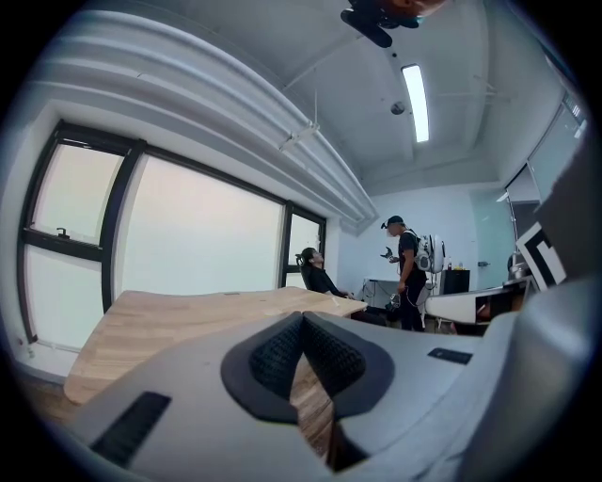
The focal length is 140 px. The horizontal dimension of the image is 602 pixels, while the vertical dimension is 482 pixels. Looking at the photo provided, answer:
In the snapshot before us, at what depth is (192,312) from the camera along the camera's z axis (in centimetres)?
50.8

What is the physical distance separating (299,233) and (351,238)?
124.5 centimetres

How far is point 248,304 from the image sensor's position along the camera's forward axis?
0.759 m

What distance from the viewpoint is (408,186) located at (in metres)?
2.409

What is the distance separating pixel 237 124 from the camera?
2.910ft

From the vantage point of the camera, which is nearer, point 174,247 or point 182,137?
point 182,137

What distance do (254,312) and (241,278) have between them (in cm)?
77.0

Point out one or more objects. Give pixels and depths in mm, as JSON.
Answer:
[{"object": "table", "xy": [187, 315], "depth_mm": 463}]

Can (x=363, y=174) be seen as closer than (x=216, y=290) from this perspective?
No

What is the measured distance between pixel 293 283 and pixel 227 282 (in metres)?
0.868

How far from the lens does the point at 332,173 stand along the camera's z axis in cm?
149.6

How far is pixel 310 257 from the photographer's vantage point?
1.550 m

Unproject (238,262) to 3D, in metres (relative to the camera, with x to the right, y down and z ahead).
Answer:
(-0.593, 0.251, 1.333)

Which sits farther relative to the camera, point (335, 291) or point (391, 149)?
point (391, 149)

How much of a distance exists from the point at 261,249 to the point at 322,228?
1.215 m

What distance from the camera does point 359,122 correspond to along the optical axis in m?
1.860

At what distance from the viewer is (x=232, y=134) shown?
95.4cm

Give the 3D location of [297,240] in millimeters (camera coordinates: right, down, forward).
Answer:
(-8, 49, 1964)
